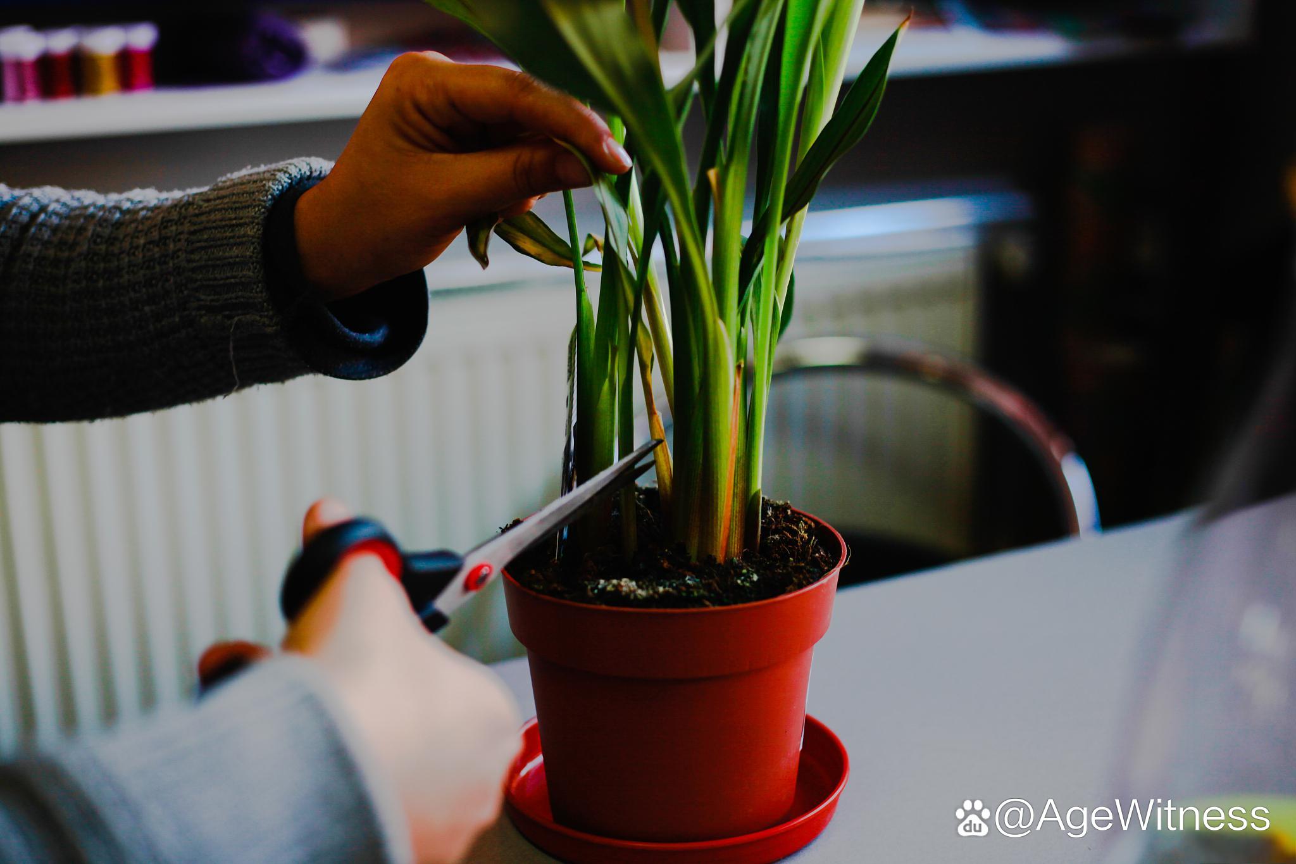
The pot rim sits 67.3 centimeters from the camera.
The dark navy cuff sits 85.6 centimeters from the camera.
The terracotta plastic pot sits 68.5 centimeters from the camera.
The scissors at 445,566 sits 66.0 centimeters from the camera.
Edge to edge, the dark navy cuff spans 9.3 centimeters.
